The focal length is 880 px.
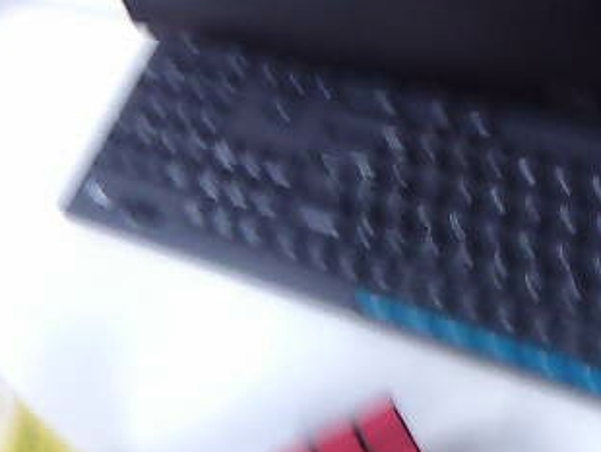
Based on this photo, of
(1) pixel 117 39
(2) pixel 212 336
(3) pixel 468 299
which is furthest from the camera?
(1) pixel 117 39

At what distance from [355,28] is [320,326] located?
155 mm

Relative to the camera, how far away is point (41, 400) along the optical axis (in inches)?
19.17

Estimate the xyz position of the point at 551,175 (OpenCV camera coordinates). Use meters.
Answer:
(0.125, -0.025, 0.429)

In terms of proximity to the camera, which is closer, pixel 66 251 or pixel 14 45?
pixel 66 251

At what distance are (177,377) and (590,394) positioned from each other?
0.697 feet

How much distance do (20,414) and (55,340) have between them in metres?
0.161

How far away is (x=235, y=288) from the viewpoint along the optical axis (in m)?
0.499

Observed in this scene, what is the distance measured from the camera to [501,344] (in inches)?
16.21

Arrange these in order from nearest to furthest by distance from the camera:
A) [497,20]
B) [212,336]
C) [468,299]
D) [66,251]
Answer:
[497,20] < [468,299] < [212,336] < [66,251]

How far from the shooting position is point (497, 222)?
1.417 ft

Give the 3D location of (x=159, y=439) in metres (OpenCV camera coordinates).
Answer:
(-0.069, 0.106, 0.452)

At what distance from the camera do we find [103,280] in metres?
0.530

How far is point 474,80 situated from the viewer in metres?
0.434

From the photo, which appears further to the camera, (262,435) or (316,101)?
(316,101)

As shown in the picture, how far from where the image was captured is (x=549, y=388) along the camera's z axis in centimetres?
40.5

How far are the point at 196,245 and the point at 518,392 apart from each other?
199 mm

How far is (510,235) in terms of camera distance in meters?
0.426

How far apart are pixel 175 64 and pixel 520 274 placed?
10.22 inches

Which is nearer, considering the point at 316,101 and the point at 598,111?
the point at 598,111

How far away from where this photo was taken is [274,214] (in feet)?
1.607

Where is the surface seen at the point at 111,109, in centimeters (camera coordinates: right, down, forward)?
(-11.4, -7.1, 56.6)

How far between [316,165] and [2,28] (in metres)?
0.351
